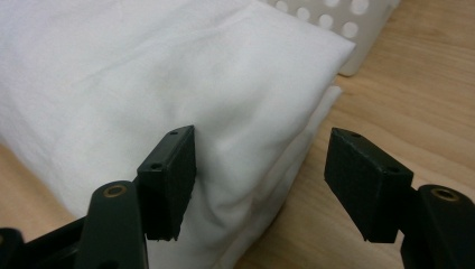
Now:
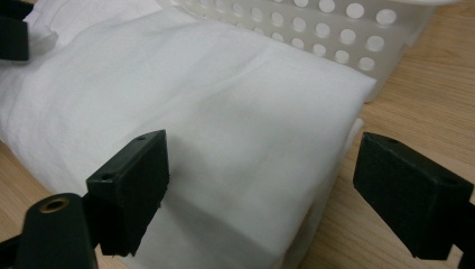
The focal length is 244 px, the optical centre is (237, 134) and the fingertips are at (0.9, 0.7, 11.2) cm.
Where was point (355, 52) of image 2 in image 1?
[339, 16]
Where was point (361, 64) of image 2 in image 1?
[344, 31]
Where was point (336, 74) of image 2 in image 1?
[316, 36]
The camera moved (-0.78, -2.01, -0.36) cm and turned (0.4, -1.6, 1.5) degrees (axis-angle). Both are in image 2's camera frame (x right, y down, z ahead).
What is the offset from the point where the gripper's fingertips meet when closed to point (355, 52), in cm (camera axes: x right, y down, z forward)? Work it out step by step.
Match in image 1: (339, 16)
Lens distortion: small
Corrected for the turn = (339, 16) rotated by (-0.4, 1.6, -1.5) degrees = (344, 14)
Parallax in y = 14 - 52 = -38 px
Pixels from centre = 14 - 134 = -120 px
Depth = (focal length * move down - pixels from centre * move ahead) / parallax = (244 * (-2.01) - (-120) * (-0.36)) / (-38) = (-490.44 - 43.2) / (-38) = -533.64 / (-38) = 14.0 cm
Right of the camera = (x - centre x) * depth / focal length = (355 - 237) * 14.0 / 244 = 6.8 cm
Down from the camera = (y - centre y) * depth / focal length = (52 - 134) * 14.0 / 244 = -4.7 cm
Offset = (right, down, depth) - fingertips = (6.8, -4.7, 14.0) - (0.9, 0.7, 11.2) = (5.9, -5.4, 2.8) cm
Between the fingers? no
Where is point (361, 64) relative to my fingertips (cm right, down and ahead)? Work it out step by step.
Match in image 1: (344, 31)
Lens distortion: small
Corrected for the turn = (344, 31) rotated by (-0.4, 1.6, -1.5) degrees = (349, 29)
Parallax in y = 29 - 64 = -35 px
Pixels from centre = 29 - 134 = -105 px
Depth = (focal length * move down - pixels from centre * move ahead) / parallax = (244 * (-2.01) - (-105) * (-0.36)) / (-35) = (-490.44 - 37.8) / (-35) = -528.24 / (-35) = 15.1 cm
Right of the camera = (x - centre x) * depth / focal length = (361 - 237) * 15.1 / 244 = 7.7 cm
Down from the camera = (y - centre y) * depth / focal length = (64 - 134) * 15.1 / 244 = -4.3 cm
Offset = (right, down, depth) - fingertips = (7.7, -4.3, 15.1) - (0.9, 0.7, 11.2) = (6.8, -5.0, 3.9) cm
Between the fingers? no
